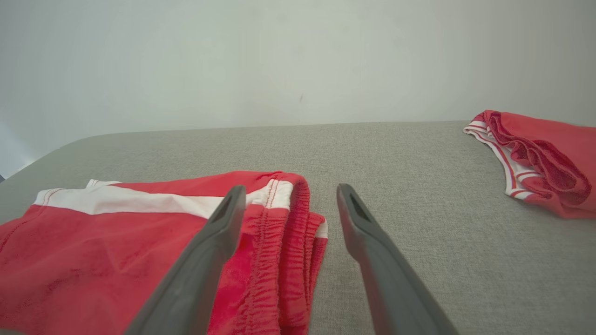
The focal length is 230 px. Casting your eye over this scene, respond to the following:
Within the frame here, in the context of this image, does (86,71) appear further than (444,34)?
Yes

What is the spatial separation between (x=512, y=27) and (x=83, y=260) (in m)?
0.675

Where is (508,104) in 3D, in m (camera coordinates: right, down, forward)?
(0.440, -0.128, 0.457)

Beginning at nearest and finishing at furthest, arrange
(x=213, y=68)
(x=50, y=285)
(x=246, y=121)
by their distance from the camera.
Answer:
(x=50, y=285) < (x=213, y=68) < (x=246, y=121)

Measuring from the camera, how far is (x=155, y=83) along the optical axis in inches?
22.87

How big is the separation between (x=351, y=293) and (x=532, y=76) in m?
0.562

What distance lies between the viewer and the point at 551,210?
0.605ft

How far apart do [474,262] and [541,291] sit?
0.042m

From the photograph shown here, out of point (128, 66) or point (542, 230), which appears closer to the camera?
point (542, 230)

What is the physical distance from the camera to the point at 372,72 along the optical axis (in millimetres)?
477

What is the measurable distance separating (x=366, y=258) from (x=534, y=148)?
265 mm

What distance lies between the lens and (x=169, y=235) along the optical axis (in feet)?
0.596

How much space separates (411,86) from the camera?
1.563 ft

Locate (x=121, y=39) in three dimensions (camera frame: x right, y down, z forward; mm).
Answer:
(-419, -304, 533)

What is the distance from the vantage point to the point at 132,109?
641 millimetres

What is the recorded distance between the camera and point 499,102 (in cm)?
45.8

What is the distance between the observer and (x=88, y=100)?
655mm

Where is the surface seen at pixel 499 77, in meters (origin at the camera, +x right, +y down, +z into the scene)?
(0.401, -0.174, 0.434)

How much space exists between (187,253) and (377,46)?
0.500 metres

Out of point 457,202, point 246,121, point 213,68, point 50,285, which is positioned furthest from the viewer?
point 246,121

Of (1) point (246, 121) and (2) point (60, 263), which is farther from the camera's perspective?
(1) point (246, 121)

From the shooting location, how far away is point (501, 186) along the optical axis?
222 mm

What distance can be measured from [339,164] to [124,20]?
0.600 metres
